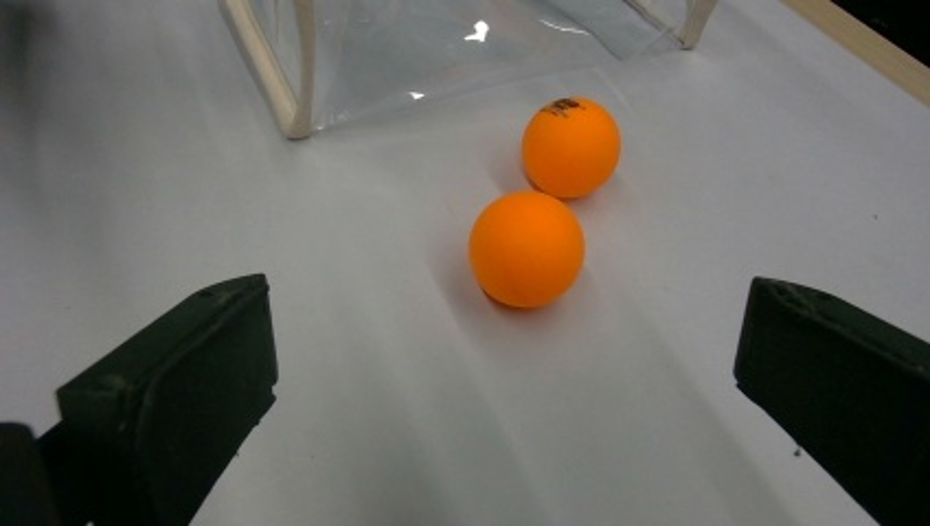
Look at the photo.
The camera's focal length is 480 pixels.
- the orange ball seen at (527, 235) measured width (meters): 0.038
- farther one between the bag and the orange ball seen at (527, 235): bag
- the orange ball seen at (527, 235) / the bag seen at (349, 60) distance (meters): 0.147
